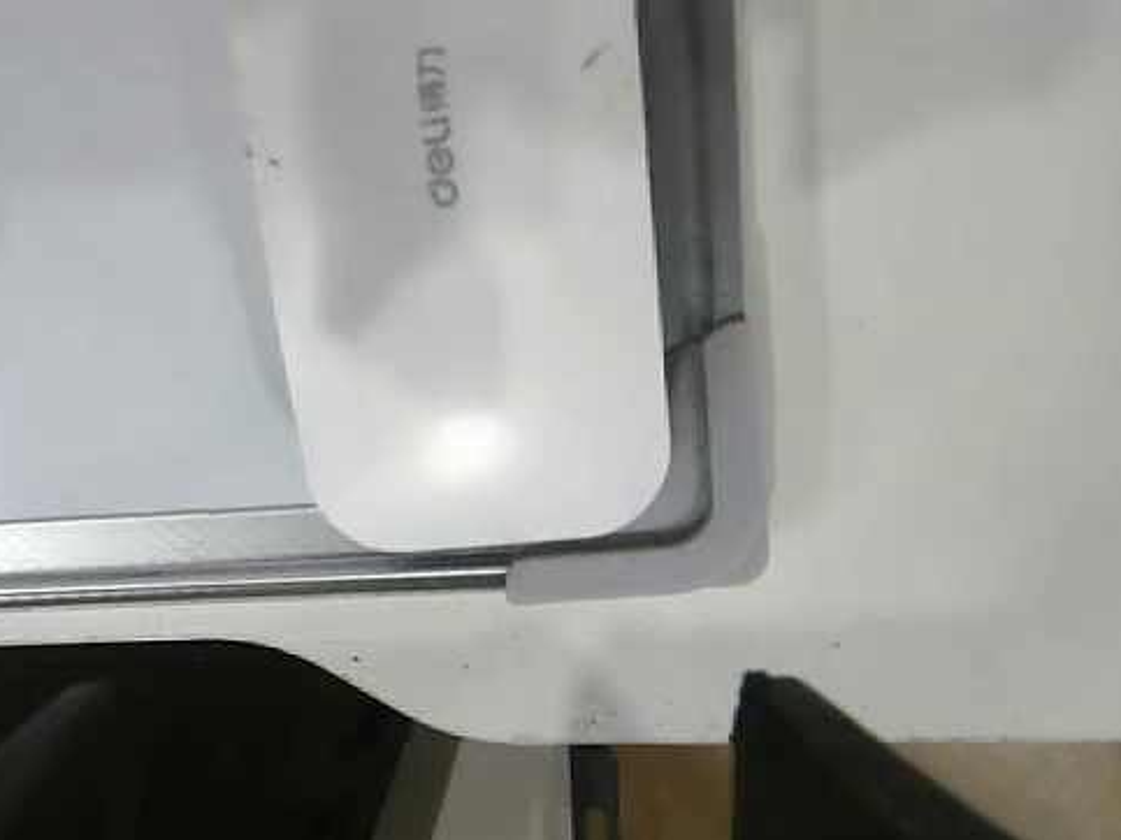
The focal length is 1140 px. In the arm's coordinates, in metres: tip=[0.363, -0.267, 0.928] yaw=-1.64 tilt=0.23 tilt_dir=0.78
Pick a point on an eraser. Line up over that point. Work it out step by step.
Eraser: pixel (467, 258)
Where the gripper would land: (496, 539)
Gap right in the picture ≈ -0.005 m
Gap up in the picture ≈ 0.048 m
Picture right, in the arm's axes = (cos(yaw), sin(yaw)) = (cos(-1.64), sin(-1.64)) = (-0.069, -0.998)
Picture up, in the arm's axes = (-sin(yaw), cos(yaw)) = (0.998, -0.069)
Move = gap right × picture right + gap up × picture up = -0.005 × (-0.069, -0.998) + 0.048 × (0.998, -0.069) = (0.048, 0.002) m
Goal = tip + move = (0.363, -0.267) + (0.048, 0.002) = (0.411, -0.265) m
Length of the move = √(0.048² + 0.002²) = 0.048 m
Lined up before moving (within 0.02 m)? 0.048 ≥ 0.02, so no
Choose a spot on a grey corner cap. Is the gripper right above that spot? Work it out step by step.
Grey corner cap: pixel (722, 513)
Where the gripper would land: (496, 539)
Gap right in the picture ≈ 0.039 m
Gap up in the picture ≈ 0.002 m
Picture right, in the arm's axes = (cos(yaw), sin(yaw)) = (cos(-1.64), sin(-1.64)) = (-0.069, -0.998)
Picture up, in the arm's axes = (-sin(yaw), cos(yaw)) = (0.998, -0.069)
Move = gap right × picture right + gap up × picture up = 0.039 × (-0.069, -0.998) + 0.002 × (0.998, -0.069) = (-0.001, -0.039) m
Goal = tip + move = (0.363, -0.267) + (-0.001, -0.039) = (0.362, -0.306) m
Length of the move = √((-0.001)² + (-0.039)²) = 0.039 m
Lined up (within 0.02 m)? 0.039 ≥ 0.02, so no
